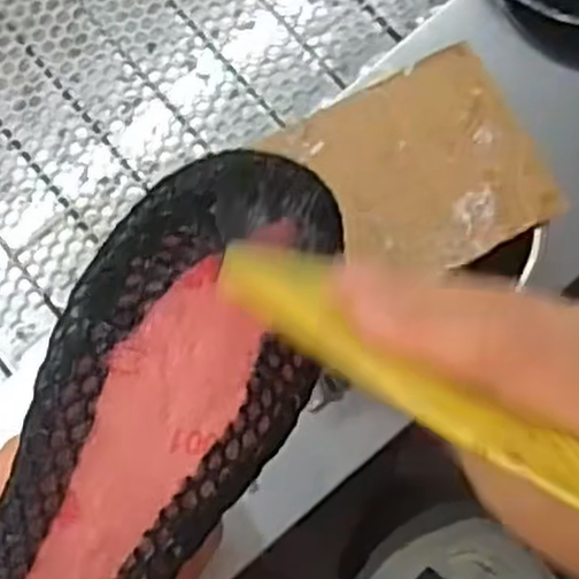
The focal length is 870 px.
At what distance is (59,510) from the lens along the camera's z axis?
10.76 inches

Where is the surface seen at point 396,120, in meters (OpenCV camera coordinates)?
(0.075, -0.122, 0.659)

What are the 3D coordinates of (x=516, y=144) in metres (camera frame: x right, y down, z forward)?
(0.159, -0.103, 0.661)

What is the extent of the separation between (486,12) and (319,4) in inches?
5.59

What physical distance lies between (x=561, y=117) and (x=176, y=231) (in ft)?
1.812

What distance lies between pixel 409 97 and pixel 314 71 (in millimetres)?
146

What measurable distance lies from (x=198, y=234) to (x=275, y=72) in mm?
536

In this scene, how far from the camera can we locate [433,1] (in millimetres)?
800

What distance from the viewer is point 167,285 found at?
275mm

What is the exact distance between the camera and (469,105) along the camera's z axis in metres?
0.665

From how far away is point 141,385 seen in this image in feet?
0.907

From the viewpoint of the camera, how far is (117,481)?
278mm

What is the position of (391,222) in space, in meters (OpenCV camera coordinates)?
(0.070, -0.047, 0.647)

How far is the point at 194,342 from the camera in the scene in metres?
0.282

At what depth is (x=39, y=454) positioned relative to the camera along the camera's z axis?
26.9 cm

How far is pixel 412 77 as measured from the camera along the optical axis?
671 millimetres

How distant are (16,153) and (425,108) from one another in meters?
0.357
